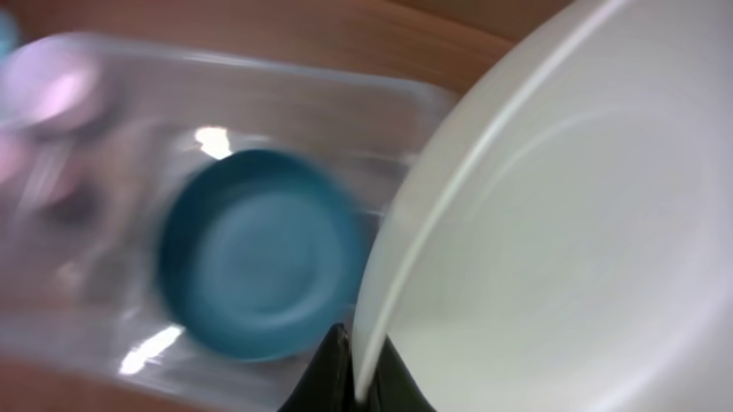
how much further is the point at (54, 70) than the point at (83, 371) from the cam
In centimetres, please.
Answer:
10.0
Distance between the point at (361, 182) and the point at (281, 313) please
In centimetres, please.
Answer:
16.7
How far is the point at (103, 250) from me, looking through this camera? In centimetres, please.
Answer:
42.7
